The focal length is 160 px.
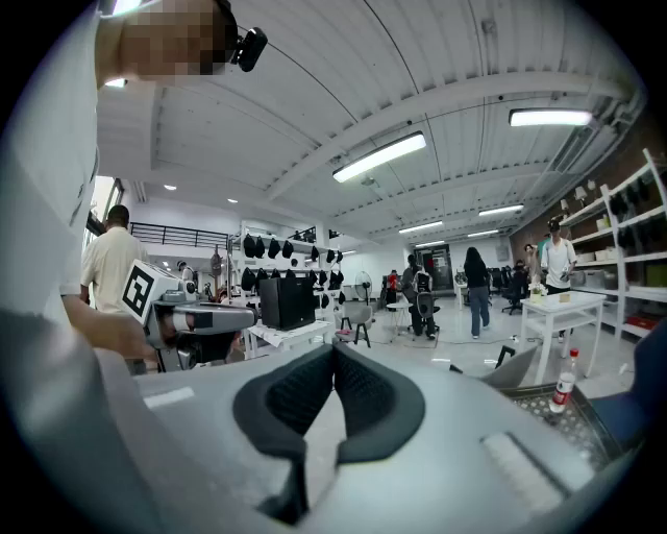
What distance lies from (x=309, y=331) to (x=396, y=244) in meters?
4.372

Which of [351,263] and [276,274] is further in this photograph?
[351,263]

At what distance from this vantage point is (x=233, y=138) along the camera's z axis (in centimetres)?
145.2

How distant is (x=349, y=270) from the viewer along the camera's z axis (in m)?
5.773

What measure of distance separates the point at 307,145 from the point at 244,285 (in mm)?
1963

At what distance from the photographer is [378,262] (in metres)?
5.216

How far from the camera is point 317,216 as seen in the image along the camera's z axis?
11.963 feet

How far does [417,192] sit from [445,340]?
9.533ft

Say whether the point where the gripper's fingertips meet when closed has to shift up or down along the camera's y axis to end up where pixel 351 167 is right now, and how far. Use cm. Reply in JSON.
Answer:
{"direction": "up", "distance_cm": 125.4}

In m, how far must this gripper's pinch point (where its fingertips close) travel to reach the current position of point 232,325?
0.137

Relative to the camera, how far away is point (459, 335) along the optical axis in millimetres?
2332

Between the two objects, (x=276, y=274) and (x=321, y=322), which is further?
(x=276, y=274)

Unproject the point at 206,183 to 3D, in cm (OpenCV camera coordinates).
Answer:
(-211.7, -137.3, 200.6)

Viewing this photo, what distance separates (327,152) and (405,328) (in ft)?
11.922

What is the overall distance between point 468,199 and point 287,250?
4442 mm

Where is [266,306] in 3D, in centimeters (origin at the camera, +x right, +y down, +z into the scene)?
(-67.4, 40.3, 146.1)

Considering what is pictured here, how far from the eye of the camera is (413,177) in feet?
8.192

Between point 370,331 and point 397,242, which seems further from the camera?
point 397,242

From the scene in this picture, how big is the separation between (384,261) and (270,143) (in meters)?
4.500

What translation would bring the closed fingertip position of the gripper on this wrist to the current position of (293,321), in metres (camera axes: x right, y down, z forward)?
(-0.375, 0.473, 1.290)

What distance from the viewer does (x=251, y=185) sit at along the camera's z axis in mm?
2483

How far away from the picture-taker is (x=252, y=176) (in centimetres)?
226.6

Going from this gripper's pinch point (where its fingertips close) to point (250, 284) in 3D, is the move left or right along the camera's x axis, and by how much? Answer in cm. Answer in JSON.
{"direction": "left", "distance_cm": 99.5}

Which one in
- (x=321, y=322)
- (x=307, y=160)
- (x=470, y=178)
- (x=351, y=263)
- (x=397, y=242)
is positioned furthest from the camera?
(x=351, y=263)

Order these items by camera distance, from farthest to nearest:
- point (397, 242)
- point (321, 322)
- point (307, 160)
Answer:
1. point (397, 242)
2. point (307, 160)
3. point (321, 322)

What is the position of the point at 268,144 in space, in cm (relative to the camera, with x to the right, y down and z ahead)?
(-87.2, -160.5, 168.5)

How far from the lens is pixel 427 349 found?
6.872 feet
